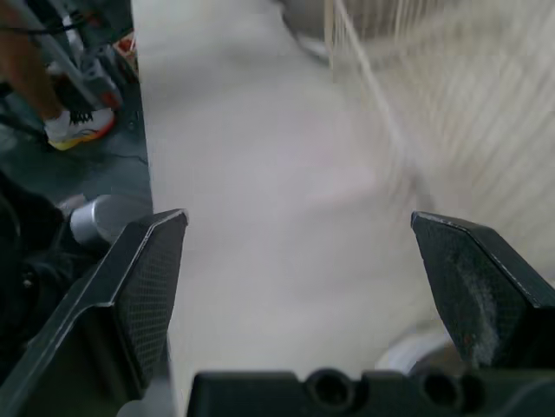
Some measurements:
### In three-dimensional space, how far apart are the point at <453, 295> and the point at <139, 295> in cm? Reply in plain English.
7 cm or so.

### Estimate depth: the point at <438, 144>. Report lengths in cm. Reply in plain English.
Its depth is about 27 cm.

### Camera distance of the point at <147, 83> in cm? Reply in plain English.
Roughly 40 cm.

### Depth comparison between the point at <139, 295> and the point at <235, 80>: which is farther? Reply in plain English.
Farther: the point at <235, 80>

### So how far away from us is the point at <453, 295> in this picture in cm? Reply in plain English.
About 8 cm from the camera.

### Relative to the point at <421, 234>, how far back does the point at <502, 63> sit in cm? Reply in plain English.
19 cm farther.

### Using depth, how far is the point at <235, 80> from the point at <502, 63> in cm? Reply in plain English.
I get 26 cm.

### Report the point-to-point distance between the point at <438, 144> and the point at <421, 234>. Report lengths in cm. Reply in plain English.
It comes to 21 cm.

